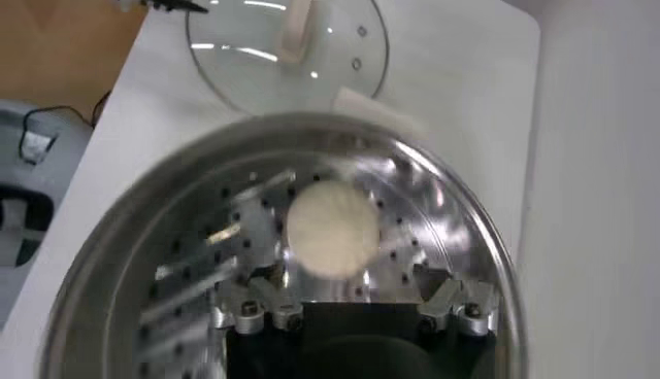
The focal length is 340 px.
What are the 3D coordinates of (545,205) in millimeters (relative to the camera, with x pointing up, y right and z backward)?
(-22, 316, -502)

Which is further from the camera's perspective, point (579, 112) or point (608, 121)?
point (579, 112)

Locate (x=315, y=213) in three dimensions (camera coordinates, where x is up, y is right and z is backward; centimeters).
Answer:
(-1.8, -1.4, -26.2)

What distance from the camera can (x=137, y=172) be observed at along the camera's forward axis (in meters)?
0.400

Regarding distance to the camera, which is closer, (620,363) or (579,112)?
(620,363)

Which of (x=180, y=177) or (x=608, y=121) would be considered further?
(x=608, y=121)

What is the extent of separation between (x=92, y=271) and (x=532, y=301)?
1.690ft

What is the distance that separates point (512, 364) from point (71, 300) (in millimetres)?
280

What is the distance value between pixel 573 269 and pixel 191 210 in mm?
459

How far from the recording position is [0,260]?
2.359 feet

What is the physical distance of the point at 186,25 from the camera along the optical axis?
44.7 cm

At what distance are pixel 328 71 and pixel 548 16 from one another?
454 mm

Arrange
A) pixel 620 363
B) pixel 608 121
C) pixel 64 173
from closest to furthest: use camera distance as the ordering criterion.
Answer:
pixel 620 363
pixel 608 121
pixel 64 173

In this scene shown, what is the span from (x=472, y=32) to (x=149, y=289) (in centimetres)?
59.6

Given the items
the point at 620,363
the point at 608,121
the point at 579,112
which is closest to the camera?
the point at 620,363

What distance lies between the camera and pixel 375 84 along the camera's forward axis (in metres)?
0.493

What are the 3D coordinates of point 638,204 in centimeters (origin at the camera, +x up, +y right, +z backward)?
(-1.5, 34.8, -38.1)

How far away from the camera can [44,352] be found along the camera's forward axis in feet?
0.568

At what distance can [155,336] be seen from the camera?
24.3cm

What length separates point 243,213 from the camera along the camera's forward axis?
0.902 feet

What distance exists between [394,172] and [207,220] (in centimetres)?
15.6

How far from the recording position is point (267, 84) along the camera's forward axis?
1.498ft

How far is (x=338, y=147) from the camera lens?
277mm
